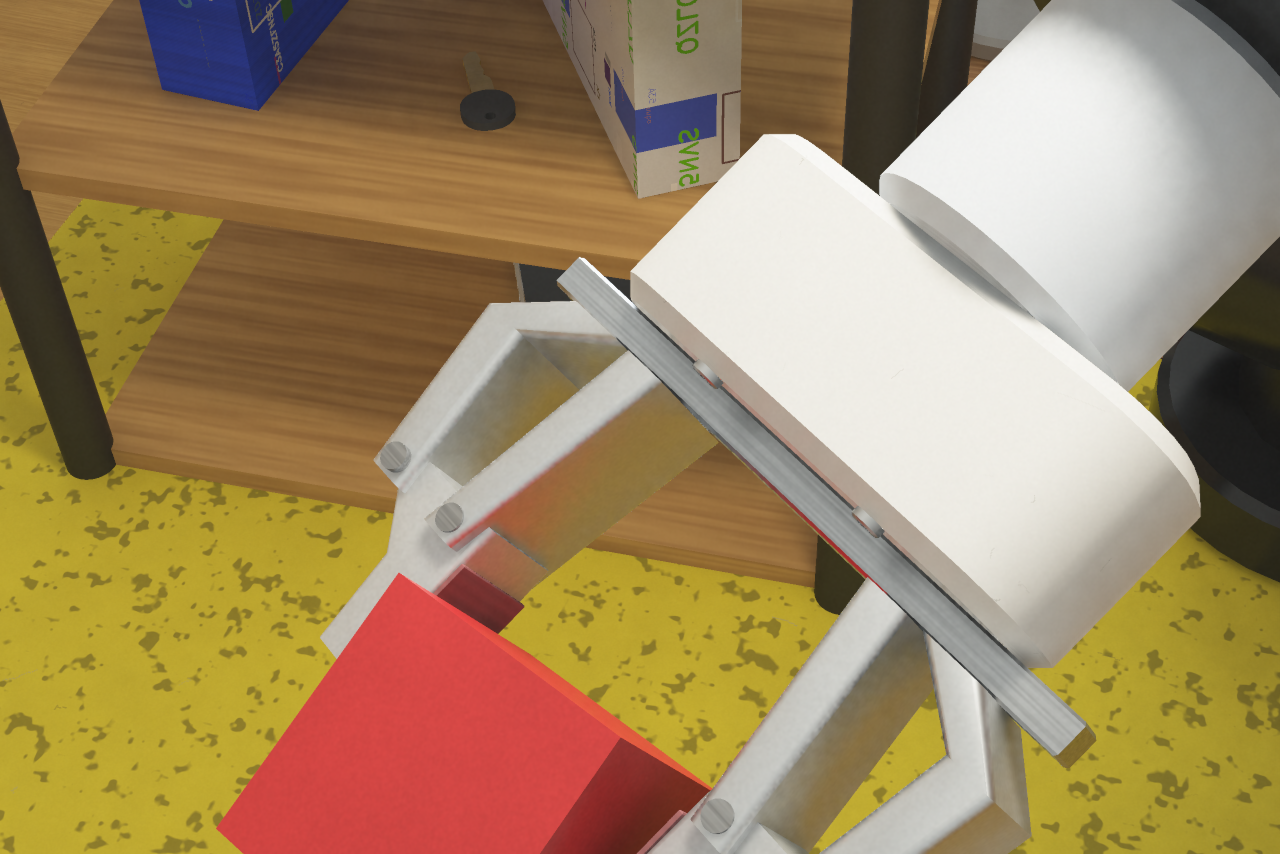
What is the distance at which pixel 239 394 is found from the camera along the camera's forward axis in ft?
2.55

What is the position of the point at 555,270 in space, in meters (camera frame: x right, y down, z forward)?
(-0.036, -0.067, 0.811)

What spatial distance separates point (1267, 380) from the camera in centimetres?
69.6

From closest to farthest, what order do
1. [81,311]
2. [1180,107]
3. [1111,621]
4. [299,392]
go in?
1. [1180,107]
2. [1111,621]
3. [299,392]
4. [81,311]

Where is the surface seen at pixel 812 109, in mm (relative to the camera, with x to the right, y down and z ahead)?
(60, -111, 665)

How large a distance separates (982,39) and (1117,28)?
691 mm

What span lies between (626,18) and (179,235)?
34.3cm

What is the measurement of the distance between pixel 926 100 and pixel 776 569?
0.760 feet

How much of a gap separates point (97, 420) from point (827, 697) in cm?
55.1

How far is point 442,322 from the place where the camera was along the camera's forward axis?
0.80 meters

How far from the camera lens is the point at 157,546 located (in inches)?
28.90

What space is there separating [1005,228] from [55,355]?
53.0 cm

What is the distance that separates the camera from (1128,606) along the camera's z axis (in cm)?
70.2

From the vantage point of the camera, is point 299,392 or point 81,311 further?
point 81,311

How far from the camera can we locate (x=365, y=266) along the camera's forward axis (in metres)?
0.83

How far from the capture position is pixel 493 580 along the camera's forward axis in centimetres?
28.7

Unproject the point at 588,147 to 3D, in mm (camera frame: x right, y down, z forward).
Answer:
(-18, -96, 653)

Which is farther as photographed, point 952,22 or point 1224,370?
point 952,22

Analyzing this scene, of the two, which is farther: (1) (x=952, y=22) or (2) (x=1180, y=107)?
(1) (x=952, y=22)

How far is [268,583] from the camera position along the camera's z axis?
720 mm

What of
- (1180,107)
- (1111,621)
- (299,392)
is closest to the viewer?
(1180,107)

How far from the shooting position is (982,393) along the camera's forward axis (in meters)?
0.25

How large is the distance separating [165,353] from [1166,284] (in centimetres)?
60.2
